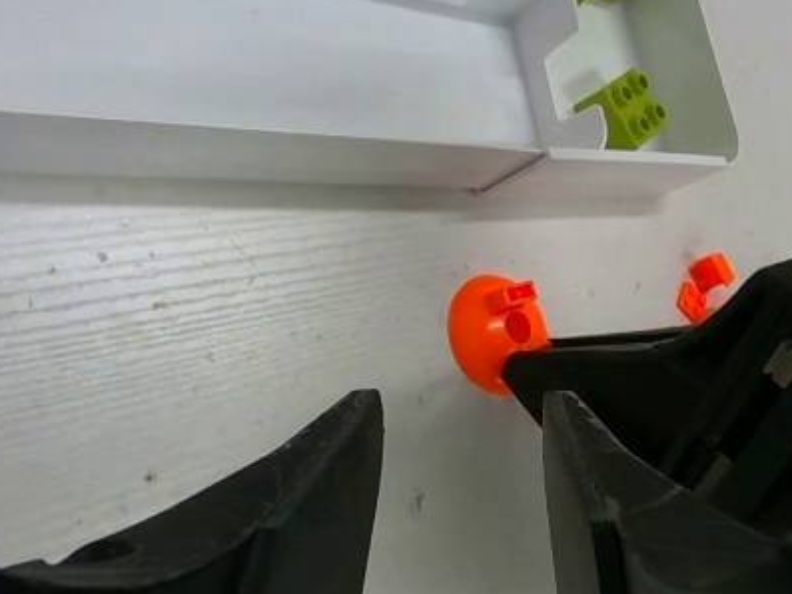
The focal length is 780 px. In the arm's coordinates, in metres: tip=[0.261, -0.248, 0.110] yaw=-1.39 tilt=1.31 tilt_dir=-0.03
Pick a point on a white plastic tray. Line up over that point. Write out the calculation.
White plastic tray: at (84, 10)
Spot straight below the gripper: (258, 475)
Error right in the image ~ -0.070 m
Error up in the image ~ 0.128 m
Image right, in the arm's axes = (cos(yaw), sin(yaw)) = (cos(-1.39), sin(-1.39)) = (0.180, -0.984)
Image up, in the arm's axes = (-sin(yaw), cos(yaw)) = (0.984, 0.180)
Move = error right * image right + error up * image up = -0.070 * (0.180, -0.984) + 0.128 * (0.984, 0.180) = (0.113, 0.092) m
New position = tip + move = (0.261, -0.248) + (0.113, 0.092) = (0.374, -0.156) m
Length of the move = sqrt(0.113**2 + 0.092**2) = 0.146 m
Lined up before the move (within 0.02 m)? 0.146 >= 0.02, so no
